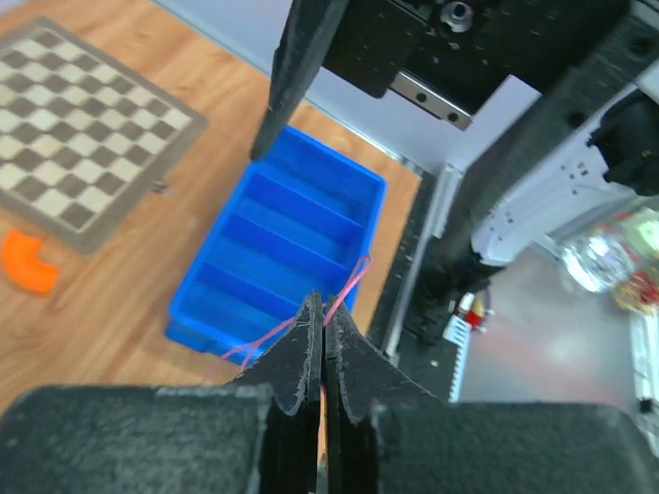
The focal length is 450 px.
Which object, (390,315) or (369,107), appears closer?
(390,315)

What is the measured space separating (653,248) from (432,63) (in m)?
0.789

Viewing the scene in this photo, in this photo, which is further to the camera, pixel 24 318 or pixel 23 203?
pixel 23 203

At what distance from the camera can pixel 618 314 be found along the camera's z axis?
0.925 m

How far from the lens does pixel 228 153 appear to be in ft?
2.325

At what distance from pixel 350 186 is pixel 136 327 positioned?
15.36 inches

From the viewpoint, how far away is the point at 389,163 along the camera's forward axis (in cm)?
86.4

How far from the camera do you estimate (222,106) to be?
0.752 m

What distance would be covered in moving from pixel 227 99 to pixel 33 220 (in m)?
0.376

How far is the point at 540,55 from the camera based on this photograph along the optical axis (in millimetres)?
192

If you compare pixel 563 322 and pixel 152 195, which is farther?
pixel 563 322

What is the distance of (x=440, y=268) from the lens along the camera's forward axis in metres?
0.710

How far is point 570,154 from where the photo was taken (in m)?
0.505

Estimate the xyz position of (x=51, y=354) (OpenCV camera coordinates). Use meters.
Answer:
(-0.300, 0.117, 0.476)

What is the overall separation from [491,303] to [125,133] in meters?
0.649

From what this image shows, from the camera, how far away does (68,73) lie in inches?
24.67

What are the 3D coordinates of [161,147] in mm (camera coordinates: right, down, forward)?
(-240, -142, 633)
